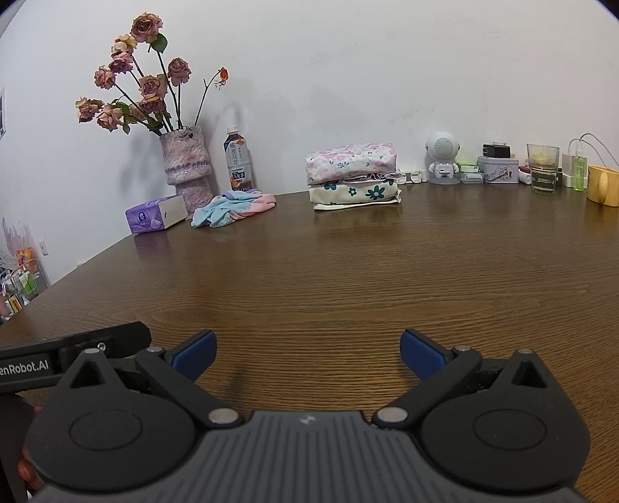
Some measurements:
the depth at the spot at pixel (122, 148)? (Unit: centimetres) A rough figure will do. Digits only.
83

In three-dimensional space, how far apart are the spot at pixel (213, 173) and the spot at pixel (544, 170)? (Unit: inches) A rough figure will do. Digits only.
35

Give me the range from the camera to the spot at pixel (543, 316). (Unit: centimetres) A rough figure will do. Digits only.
17

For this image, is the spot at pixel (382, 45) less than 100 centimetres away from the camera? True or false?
true

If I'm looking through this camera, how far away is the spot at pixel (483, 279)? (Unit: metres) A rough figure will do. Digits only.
0.23

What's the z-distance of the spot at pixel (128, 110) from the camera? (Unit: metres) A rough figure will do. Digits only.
0.61

